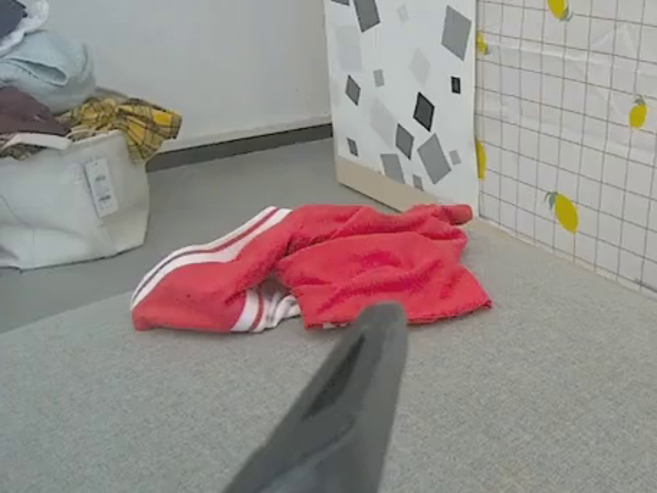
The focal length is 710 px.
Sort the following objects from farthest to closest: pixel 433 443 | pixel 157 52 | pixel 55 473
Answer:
pixel 157 52, pixel 55 473, pixel 433 443

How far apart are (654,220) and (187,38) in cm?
137.6

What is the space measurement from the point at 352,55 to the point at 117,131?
0.505 meters

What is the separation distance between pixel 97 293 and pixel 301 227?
104.1 cm

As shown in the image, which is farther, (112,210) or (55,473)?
(112,210)

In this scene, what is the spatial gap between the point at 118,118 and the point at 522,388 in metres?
1.325

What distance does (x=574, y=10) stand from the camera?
1046 millimetres

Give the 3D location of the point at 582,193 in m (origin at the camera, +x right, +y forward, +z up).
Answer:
(0.421, 1.133, 0.090)

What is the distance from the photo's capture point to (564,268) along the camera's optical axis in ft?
1.791

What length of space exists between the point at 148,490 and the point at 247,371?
98 mm

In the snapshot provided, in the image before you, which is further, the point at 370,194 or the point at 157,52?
the point at 157,52

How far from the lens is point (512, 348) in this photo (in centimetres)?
42.7

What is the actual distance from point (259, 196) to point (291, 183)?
10.6 cm

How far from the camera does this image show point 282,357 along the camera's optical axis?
0.456 metres

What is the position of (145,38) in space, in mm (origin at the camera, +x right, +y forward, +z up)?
(-436, 1948, 518)

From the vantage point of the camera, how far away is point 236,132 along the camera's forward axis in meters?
2.134

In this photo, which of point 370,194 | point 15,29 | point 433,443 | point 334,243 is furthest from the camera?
point 370,194

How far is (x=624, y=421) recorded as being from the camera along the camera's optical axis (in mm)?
348

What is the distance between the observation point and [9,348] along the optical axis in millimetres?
529

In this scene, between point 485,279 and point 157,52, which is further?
point 157,52

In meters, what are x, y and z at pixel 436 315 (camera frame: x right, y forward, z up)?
(0.070, 0.461, -0.046)

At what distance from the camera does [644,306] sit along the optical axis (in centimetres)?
47.3

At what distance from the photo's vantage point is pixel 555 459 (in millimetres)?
330
